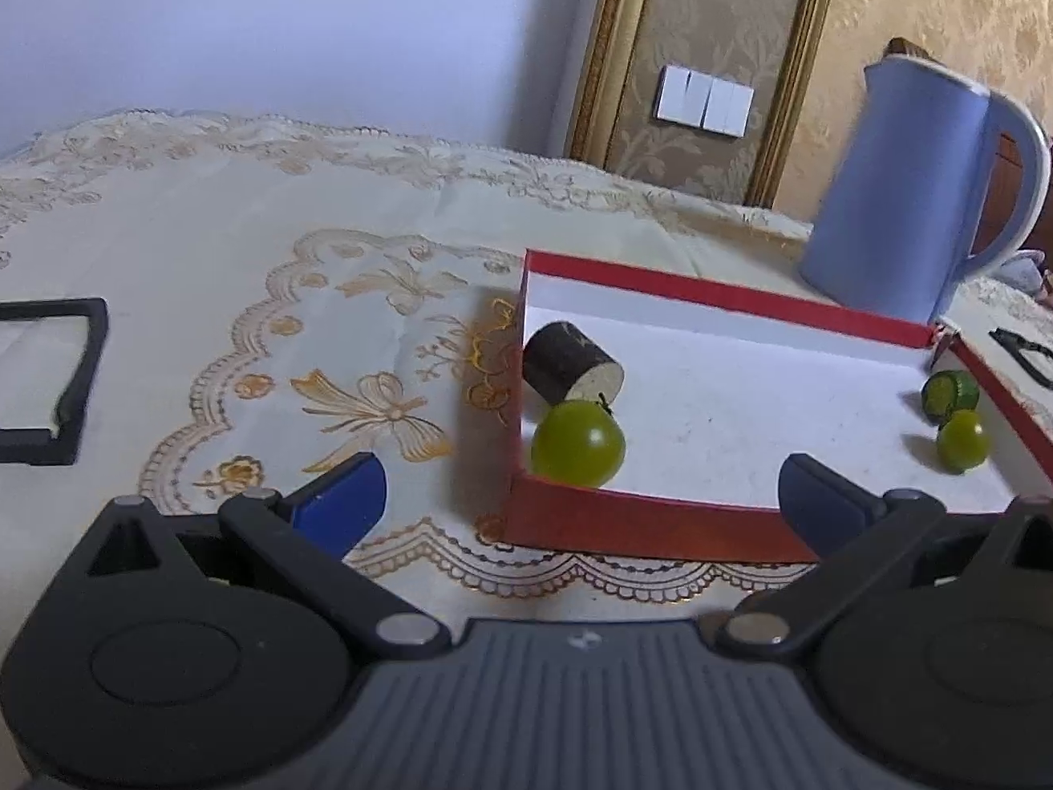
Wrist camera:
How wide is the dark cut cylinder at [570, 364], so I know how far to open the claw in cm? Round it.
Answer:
5 cm
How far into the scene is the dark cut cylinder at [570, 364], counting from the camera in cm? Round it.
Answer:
25 cm
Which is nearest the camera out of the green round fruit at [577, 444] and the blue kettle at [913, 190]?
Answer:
the green round fruit
